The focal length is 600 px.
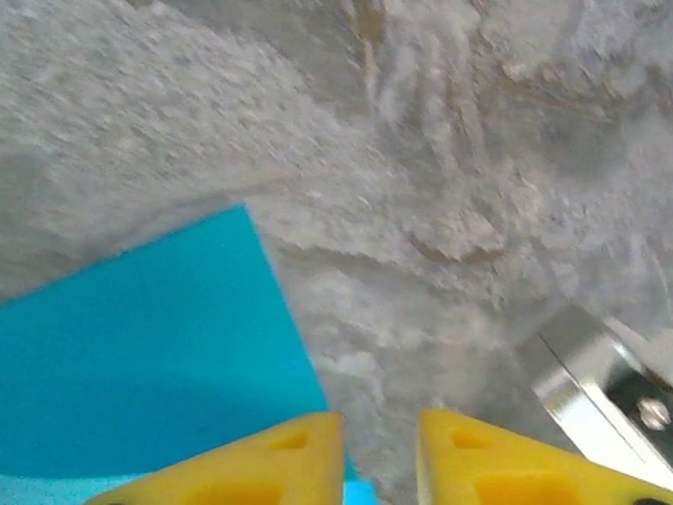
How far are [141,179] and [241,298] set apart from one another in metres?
0.036

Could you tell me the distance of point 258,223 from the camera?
149mm

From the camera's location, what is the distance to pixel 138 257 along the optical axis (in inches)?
5.26

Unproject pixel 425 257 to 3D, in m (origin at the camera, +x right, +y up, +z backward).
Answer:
(0.026, -0.001, -0.177)

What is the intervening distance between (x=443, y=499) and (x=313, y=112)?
0.114 metres

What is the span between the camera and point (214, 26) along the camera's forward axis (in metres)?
0.144

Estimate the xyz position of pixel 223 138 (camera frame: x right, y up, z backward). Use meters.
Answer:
(-0.027, 0.028, -0.145)

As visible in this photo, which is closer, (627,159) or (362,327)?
(362,327)

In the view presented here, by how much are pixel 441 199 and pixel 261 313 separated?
67 millimetres

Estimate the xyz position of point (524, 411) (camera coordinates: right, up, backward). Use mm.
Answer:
(62, -52, -197)

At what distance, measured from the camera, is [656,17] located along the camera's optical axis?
0.824ft

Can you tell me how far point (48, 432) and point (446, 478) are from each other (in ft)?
0.294

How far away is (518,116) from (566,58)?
38mm

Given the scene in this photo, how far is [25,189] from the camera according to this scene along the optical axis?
0.402 feet

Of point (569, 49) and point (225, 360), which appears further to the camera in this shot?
point (569, 49)

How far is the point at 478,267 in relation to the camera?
18.8 cm

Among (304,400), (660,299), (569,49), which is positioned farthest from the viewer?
(660,299)

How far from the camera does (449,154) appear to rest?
18.3 centimetres

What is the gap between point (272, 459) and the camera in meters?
0.076

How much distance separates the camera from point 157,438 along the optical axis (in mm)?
135

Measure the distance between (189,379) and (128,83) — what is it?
68 millimetres

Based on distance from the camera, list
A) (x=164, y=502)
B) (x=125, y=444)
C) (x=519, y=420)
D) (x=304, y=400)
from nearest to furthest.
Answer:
(x=164, y=502) < (x=125, y=444) < (x=304, y=400) < (x=519, y=420)

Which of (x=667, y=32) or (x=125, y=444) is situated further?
(x=667, y=32)
